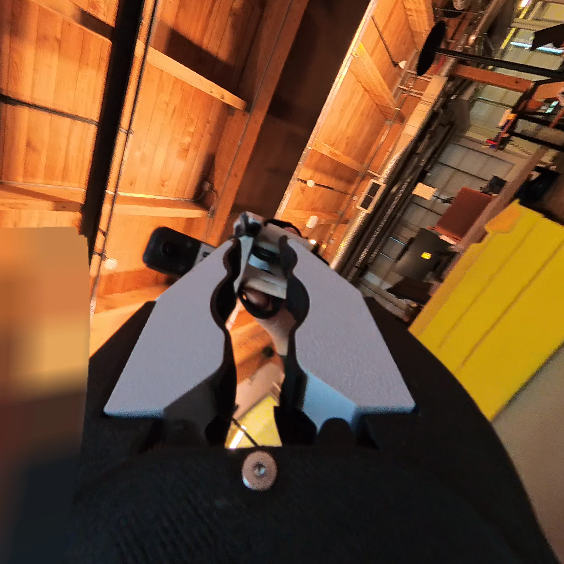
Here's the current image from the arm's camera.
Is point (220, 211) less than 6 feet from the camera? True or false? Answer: false
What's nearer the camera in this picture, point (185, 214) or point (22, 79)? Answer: point (22, 79)
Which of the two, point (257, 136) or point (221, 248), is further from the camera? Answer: point (257, 136)
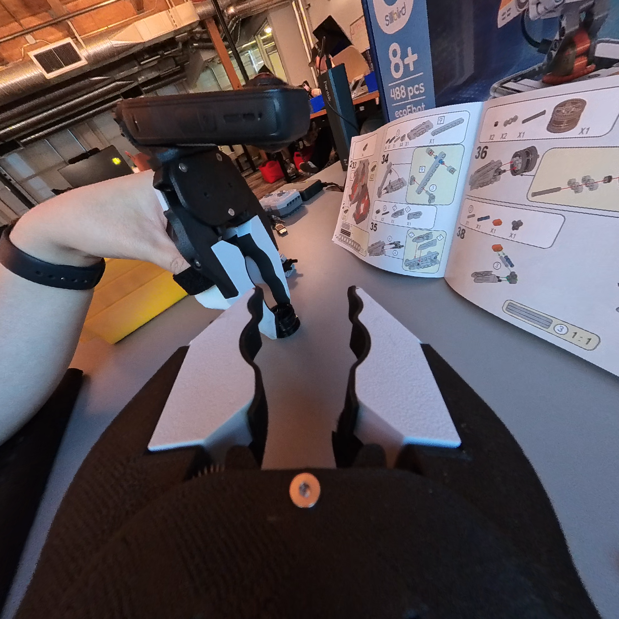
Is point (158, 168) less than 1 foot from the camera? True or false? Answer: true
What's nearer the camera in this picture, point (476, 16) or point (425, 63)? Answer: point (476, 16)
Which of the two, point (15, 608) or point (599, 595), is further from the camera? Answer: point (15, 608)
